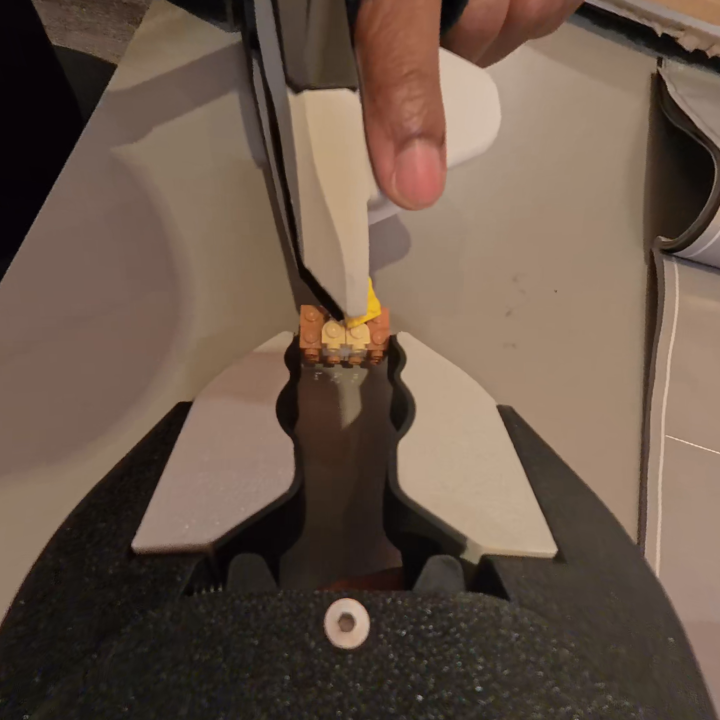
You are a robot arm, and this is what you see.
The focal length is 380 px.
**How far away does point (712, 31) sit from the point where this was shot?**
Roughly 22.9 cm

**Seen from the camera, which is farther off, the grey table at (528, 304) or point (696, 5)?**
Point (696, 5)

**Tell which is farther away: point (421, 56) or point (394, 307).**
Point (394, 307)

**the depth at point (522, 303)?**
Roughly 18.1 cm

